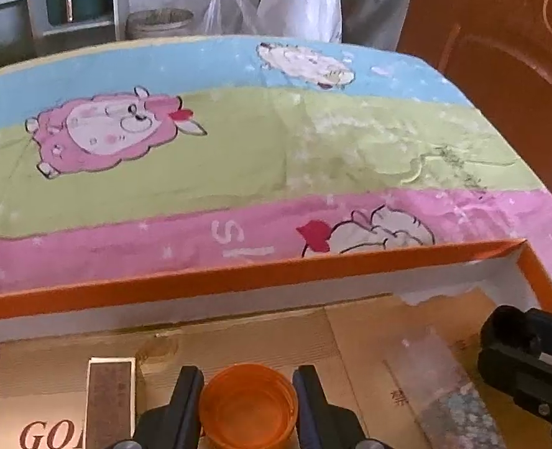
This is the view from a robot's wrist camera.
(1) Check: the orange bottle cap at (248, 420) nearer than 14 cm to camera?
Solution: yes
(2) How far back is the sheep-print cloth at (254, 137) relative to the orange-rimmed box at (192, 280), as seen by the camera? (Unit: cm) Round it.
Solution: 12
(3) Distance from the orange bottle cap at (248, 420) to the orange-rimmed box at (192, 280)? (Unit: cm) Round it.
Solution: 5
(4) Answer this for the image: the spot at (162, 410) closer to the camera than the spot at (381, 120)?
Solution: yes
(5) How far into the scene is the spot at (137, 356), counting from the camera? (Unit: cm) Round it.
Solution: 13
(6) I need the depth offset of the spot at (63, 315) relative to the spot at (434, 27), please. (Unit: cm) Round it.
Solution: -59
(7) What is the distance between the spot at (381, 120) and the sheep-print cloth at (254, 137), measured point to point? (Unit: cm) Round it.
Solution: 11
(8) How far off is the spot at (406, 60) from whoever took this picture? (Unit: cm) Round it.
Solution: 43
